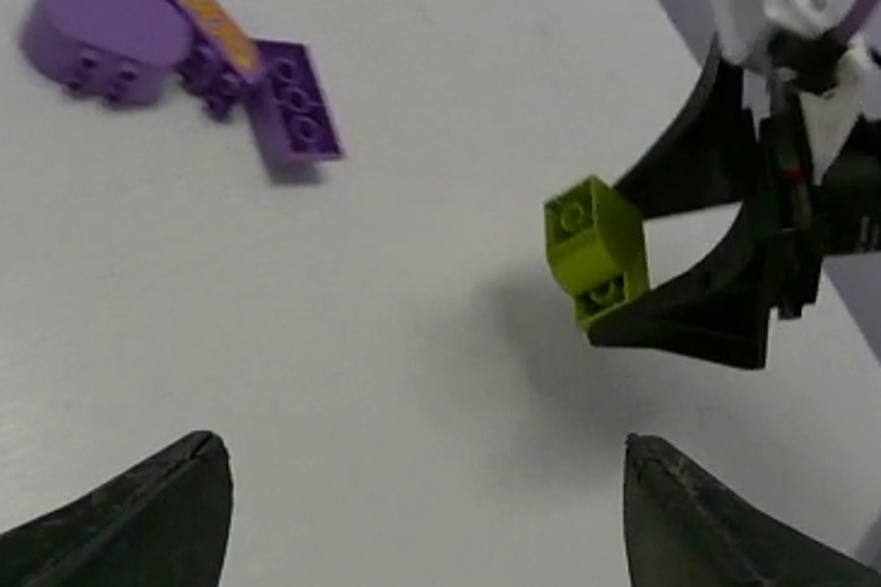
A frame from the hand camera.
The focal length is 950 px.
Input: As seen in the frame, should the purple lego seen at (102, 37) be carried up or down to reach the yellow-green lego seen at (595, 232)?
A: up B: down
Output: B: down
Input: Relative position in the image: is the purple lego seen at (102, 37) right or left of the yellow-green lego seen at (595, 232)?
A: left B: right
Output: A: left
Input: Can you tell me whether moving the gripper 12 centimetres forward would bring its fingertips beyond the purple lego seen at (102, 37)?
A: No B: Yes
Output: A: No
Input: fingertips short of the yellow-green lego seen at (595, 232) after moving the gripper 13 centimetres forward?
A: Yes B: No
Output: A: Yes
